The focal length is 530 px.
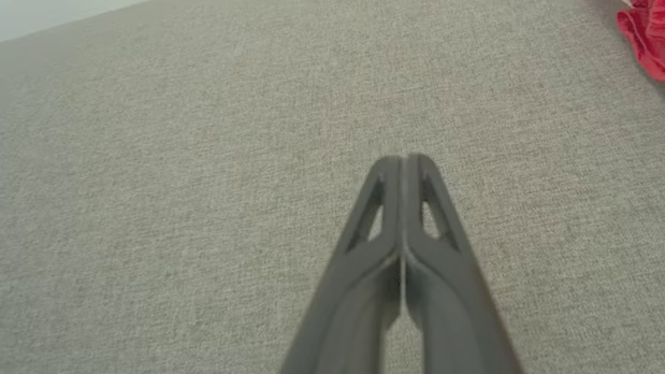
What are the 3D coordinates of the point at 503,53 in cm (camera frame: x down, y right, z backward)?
(-6.5, 8.2, -24.3)

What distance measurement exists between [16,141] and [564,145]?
30.0cm

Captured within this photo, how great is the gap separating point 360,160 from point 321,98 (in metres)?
0.05

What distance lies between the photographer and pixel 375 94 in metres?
0.25

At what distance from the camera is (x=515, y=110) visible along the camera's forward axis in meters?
0.22

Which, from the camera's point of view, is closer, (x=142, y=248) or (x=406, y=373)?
(x=406, y=373)

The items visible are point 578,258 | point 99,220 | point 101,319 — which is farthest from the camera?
point 99,220

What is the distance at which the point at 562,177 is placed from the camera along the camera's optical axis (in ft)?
0.61

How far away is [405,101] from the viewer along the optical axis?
0.796ft

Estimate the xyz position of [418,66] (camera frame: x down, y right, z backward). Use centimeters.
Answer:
(-6.1, 4.3, -25.8)

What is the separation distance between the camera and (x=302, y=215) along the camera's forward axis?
8.61 inches

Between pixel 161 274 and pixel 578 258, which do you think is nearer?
pixel 578 258

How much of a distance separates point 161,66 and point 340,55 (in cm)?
12.2

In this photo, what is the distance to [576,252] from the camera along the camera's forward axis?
0.553 feet

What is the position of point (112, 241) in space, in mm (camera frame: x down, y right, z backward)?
(23, -93, -244)

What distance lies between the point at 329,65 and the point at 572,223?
158 mm

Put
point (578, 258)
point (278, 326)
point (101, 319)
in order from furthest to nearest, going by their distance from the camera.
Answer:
point (101, 319) > point (278, 326) > point (578, 258)

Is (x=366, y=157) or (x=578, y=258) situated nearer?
(x=578, y=258)

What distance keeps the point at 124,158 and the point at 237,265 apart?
104 millimetres

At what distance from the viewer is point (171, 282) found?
220mm

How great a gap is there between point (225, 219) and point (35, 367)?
85 mm

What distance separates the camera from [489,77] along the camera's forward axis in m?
0.23

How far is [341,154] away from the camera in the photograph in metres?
0.23
